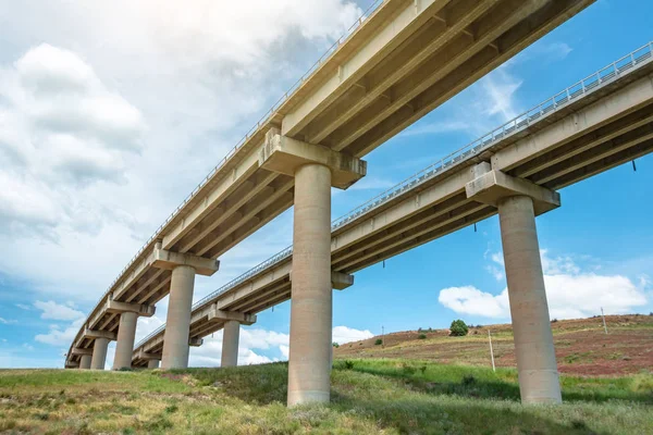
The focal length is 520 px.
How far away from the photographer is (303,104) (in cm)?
2319

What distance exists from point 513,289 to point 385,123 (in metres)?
10.8

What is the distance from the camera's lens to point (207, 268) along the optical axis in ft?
143

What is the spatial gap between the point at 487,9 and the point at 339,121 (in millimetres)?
7893

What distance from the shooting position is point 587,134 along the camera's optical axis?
24781 millimetres

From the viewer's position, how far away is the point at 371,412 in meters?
16.2

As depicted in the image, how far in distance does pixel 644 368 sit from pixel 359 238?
2678 centimetres

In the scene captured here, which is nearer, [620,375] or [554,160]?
[554,160]

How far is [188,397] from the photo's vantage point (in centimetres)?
2466

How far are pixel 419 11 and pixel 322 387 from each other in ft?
46.2

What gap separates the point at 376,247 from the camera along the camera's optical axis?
4050 cm

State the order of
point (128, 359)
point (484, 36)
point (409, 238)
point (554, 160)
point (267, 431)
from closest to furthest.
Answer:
1. point (267, 431)
2. point (484, 36)
3. point (554, 160)
4. point (409, 238)
5. point (128, 359)

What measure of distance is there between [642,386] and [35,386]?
3352cm

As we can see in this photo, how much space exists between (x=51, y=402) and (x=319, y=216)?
13.5 meters

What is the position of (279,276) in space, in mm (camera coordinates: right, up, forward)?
(-4465, -5594, 48844)

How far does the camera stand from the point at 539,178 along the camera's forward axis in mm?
28391

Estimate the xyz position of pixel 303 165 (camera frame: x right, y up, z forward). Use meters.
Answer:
(-1.09, 2.40, 24.06)

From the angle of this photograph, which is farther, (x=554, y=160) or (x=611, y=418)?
(x=554, y=160)

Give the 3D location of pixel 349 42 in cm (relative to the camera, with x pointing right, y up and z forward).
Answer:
(89, 666, 1973)

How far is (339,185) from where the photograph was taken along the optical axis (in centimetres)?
2562

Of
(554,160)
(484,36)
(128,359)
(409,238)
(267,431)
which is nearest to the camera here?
(267,431)

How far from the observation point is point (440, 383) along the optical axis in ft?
112
